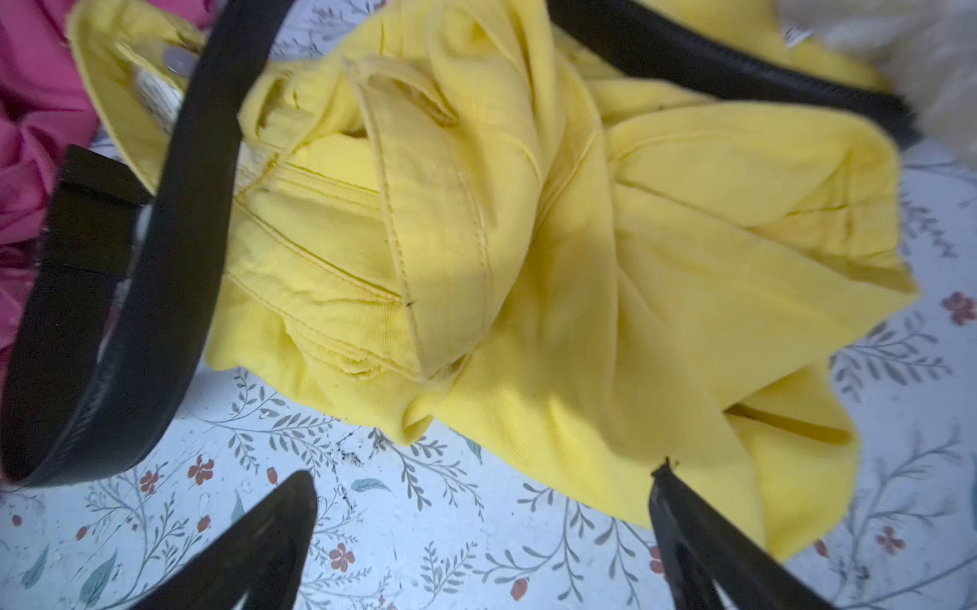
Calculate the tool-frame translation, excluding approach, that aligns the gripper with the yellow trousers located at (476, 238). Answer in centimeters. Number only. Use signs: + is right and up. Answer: [-0.4, 4.9]
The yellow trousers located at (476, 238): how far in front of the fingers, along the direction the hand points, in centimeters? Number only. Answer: 6.3
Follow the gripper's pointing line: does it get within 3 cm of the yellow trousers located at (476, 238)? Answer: No.
